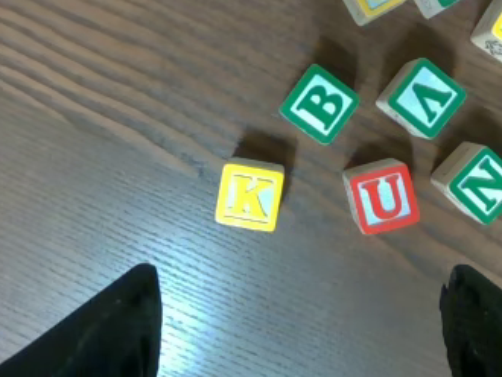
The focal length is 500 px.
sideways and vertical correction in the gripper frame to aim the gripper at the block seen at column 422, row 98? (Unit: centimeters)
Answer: In gripper coordinates, pointing the fingers straight at the block seen at column 422, row 98 calls for a shift of 6.1cm to the right and 2.6cm down.
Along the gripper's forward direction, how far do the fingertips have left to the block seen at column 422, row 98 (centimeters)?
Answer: Depth-wise, along the approach, the block seen at column 422, row 98 lies in front of the fingers by 15.3cm.
